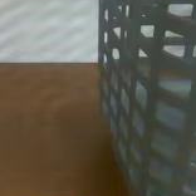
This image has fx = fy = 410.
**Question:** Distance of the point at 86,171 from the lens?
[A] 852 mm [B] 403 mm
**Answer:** B

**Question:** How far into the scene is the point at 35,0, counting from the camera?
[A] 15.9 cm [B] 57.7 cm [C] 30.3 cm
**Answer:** B

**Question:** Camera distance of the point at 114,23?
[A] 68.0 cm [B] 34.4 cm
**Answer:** B

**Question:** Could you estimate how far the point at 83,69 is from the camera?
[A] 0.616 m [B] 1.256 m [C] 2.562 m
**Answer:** A

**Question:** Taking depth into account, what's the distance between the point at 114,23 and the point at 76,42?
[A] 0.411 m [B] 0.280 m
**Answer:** B

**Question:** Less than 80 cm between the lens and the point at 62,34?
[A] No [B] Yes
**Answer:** B

